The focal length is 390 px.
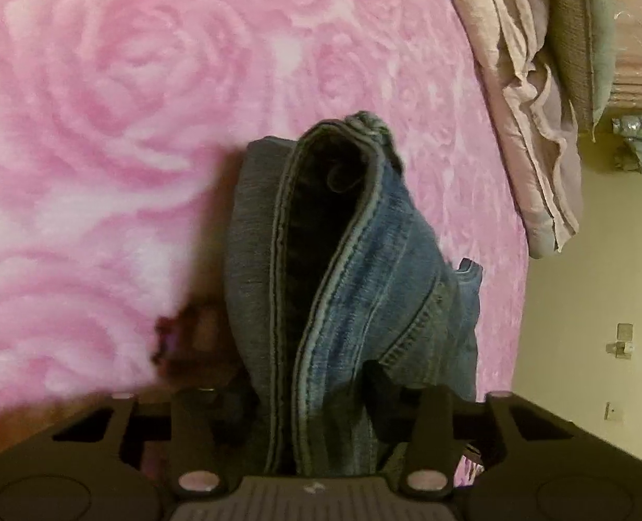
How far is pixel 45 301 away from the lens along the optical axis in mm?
91

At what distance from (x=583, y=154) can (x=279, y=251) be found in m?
2.426

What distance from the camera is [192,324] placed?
0.137 metres

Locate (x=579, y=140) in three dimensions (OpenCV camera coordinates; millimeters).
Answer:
(1543, -733, 1876)

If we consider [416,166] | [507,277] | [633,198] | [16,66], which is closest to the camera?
[16,66]

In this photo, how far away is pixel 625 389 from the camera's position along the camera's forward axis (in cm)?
136.1

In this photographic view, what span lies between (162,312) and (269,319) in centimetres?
4.0

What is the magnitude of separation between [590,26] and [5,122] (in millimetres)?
751

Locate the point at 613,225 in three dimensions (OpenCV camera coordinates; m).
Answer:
(1.571, -0.205, 1.661)

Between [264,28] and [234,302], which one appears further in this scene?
[264,28]

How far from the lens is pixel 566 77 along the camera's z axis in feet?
1.983

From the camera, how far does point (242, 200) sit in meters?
0.136

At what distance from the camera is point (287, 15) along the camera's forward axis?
0.182 meters

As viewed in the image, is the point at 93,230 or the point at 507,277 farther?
the point at 507,277

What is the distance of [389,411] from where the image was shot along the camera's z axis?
0.094 m

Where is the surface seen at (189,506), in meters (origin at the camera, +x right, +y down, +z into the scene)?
(-0.021, 0.039, 0.051)

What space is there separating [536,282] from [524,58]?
1.524 m

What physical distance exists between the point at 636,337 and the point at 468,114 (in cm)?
171.1

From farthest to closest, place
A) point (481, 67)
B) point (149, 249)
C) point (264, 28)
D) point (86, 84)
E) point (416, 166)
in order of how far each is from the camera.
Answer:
point (481, 67) → point (416, 166) → point (264, 28) → point (149, 249) → point (86, 84)

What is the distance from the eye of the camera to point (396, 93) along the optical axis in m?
0.302

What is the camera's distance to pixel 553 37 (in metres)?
0.550

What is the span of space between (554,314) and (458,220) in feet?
5.276

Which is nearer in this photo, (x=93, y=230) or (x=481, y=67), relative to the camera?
(x=93, y=230)
